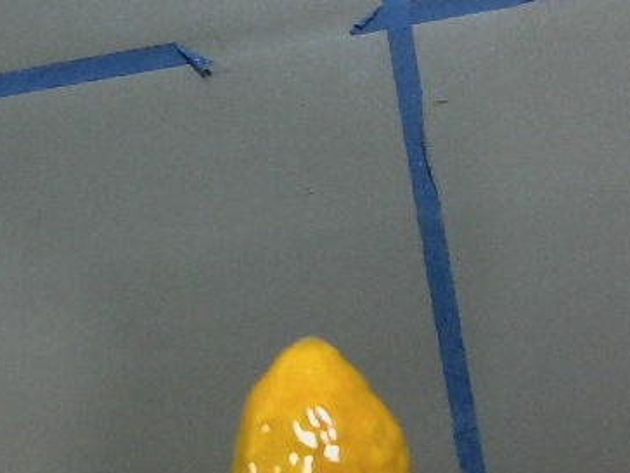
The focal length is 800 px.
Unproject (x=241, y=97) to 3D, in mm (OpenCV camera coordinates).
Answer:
(-30, -57, 326)

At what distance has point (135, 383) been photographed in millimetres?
322

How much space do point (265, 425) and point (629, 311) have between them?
0.222 metres

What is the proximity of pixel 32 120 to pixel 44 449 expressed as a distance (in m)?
0.136

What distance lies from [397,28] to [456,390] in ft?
0.481

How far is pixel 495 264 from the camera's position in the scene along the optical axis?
32.3 cm

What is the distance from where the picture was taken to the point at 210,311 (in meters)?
0.323

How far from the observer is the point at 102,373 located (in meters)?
0.322

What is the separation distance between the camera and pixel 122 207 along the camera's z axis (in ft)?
1.064

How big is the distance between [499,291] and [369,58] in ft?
0.351

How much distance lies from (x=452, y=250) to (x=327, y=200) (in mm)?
53

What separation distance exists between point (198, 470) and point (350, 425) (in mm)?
197

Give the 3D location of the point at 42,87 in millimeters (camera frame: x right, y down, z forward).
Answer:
(-114, -62, 326)

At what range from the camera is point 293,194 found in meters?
0.324

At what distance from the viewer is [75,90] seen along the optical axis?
32.6cm

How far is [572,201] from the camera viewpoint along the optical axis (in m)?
0.324

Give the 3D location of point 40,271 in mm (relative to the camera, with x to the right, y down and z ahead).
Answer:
(-113, 14, 324)

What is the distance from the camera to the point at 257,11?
1.072 ft
